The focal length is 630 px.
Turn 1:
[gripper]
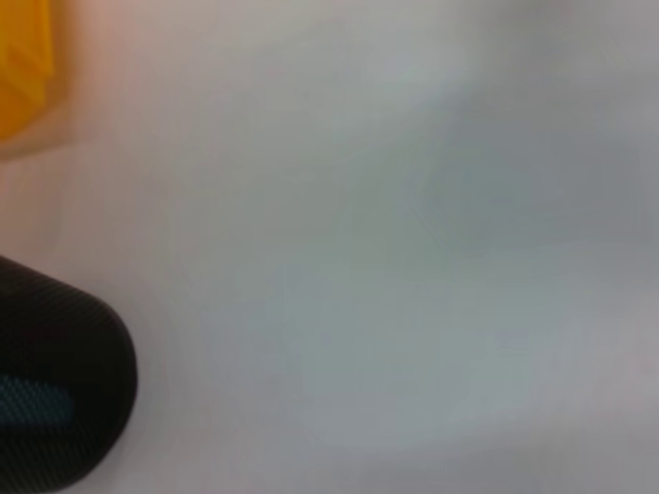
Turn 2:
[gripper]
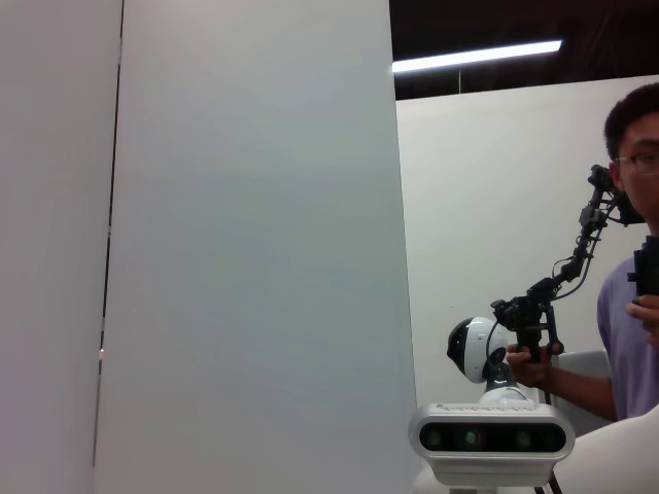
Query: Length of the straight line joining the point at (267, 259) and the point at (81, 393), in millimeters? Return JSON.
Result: {"result_mm": 267}
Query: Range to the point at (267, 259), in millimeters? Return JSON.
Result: {"result_mm": 797}
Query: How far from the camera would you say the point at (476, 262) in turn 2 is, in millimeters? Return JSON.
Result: {"result_mm": 2887}
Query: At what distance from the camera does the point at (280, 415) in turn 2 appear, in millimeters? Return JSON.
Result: {"result_mm": 740}
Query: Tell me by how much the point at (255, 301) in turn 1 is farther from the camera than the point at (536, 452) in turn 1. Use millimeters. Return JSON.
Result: {"result_mm": 36}
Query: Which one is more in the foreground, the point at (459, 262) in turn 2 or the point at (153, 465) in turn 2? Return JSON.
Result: {"result": "point at (153, 465) in turn 2"}
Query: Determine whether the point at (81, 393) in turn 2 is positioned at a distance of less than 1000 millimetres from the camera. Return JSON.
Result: {"result": true}
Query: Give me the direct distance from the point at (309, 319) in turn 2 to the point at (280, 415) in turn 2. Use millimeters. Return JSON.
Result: {"result_mm": 119}
